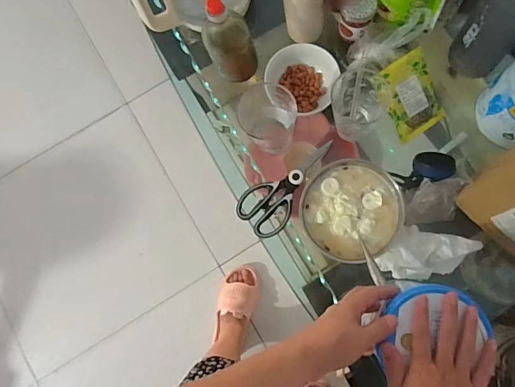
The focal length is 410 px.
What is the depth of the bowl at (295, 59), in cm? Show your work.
Edges: (274, 53), (329, 106)
Actual size ≈ 12.9 cm
Apparent size = √((329 − 274)² + (106 − 53)²) = 76 px
Depth = focal length × actual size / apparent size = 410 × 12.9 / 76 = 69.6 cm
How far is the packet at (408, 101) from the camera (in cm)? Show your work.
Edges: (399, 57), (426, 132)
Actual size ≈ 13.2 cm
Apparent size = √((426 − 399)² + (132 − 57)²) = 80 px
Depth = focal length × actual size / apparent size = 410 × 13.2 / 80 = 67.7 cm
